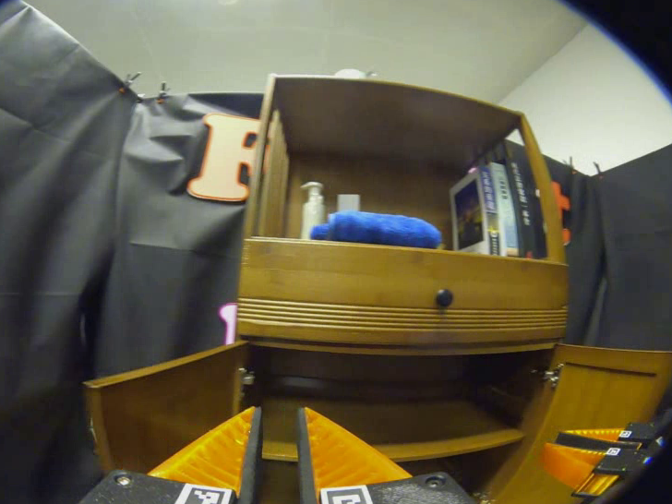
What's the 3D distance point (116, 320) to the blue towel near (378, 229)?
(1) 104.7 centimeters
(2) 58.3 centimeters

(2) 58.3 centimeters

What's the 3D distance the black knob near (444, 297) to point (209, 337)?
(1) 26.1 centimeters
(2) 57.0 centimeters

(2) 57.0 centimeters

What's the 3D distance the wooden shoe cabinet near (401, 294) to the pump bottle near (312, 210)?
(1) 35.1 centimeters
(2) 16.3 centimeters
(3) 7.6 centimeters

(1) 35.1 centimeters

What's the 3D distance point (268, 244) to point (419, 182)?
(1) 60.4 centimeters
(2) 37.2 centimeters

(1) 60.4 centimeters

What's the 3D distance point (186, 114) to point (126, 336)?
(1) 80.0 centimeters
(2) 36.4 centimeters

(1) 80.0 centimeters

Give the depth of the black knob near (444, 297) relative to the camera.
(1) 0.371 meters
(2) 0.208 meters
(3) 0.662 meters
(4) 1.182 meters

(1) 0.371 meters

